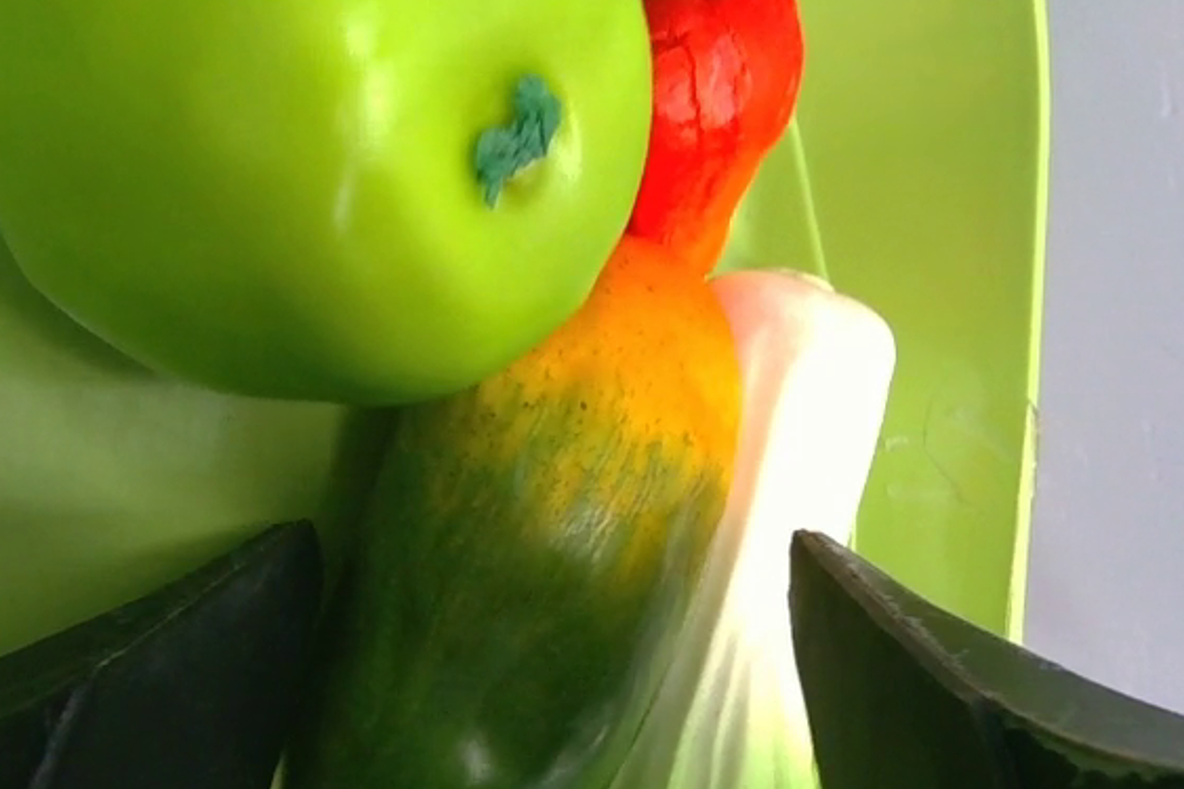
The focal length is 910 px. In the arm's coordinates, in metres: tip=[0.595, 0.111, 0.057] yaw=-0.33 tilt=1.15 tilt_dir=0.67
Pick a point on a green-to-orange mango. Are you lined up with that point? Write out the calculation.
Green-to-orange mango: at (541, 514)
Spot straight below the gripper: (549, 547)
Error right in the picture ≈ -0.020 m
Error up in the picture ≈ 0.008 m
Picture right, in the arm's axes = (cos(yaw), sin(yaw)) = (cos(-0.33), sin(-0.33)) = (0.946, -0.324)
Picture up, in the arm's axes = (-sin(yaw), cos(yaw)) = (0.324, 0.946)
Move = error right × picture right + error up × picture up = -0.020 × (0.946, -0.324) + 0.008 × (0.324, 0.946) = (-0.016, 0.014) m
Goal = tip + move = (0.595, 0.111) + (-0.016, 0.014) = (0.579, 0.125) m
Distance to move = √((-0.016)² + 0.014²) = 0.021 m
Lined up (within 0.02 m)? 0.021 ≥ 0.02, so no
